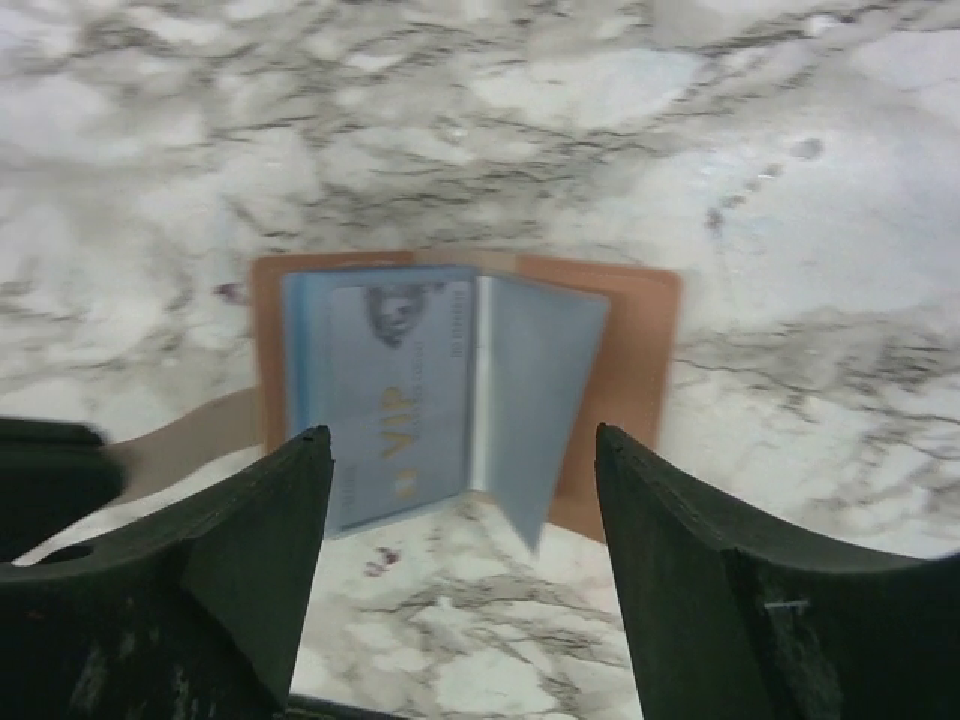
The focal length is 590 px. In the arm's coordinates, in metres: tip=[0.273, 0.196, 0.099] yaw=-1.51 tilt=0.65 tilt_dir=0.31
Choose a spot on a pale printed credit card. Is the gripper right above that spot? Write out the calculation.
Pale printed credit card: pixel (401, 336)
Where the gripper would land: (506, 369)
Error right in the picture: about -0.034 m
Error up in the picture: about 0.016 m
Picture right, in the arm's axes = (cos(yaw), sin(yaw)) = (cos(-1.51), sin(-1.51)) = (0.061, -0.998)
Picture up, in the arm's axes = (-sin(yaw), cos(yaw)) = (0.998, 0.061)
Move = error right * picture right + error up * picture up = -0.034 * (0.061, -0.998) + 0.016 * (0.998, 0.061) = (0.014, 0.035) m
Goal = tip + move = (0.273, 0.196) + (0.014, 0.035) = (0.287, 0.231) m
Length of the move = sqrt(0.014^2 + 0.035^2) = 0.038 m
Lined up (within 0.02 m)? 0.038 >= 0.02, so no
